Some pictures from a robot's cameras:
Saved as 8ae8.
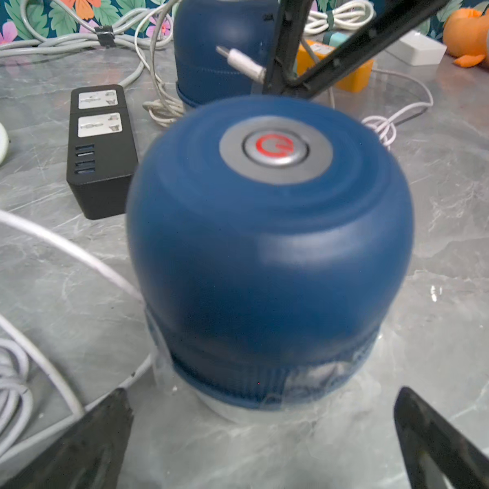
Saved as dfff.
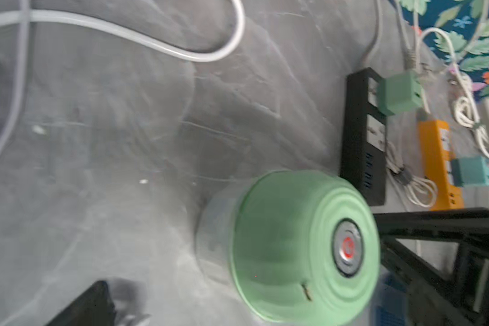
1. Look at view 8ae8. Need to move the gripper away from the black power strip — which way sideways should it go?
right
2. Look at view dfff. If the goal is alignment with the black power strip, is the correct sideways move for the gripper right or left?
right
